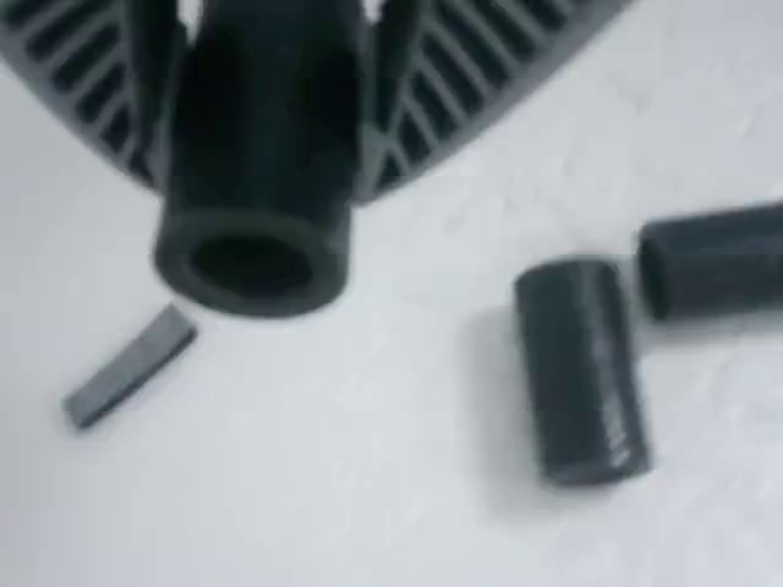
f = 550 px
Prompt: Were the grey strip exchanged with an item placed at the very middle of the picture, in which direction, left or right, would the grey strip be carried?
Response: right

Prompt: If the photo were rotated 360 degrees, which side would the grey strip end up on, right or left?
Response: left

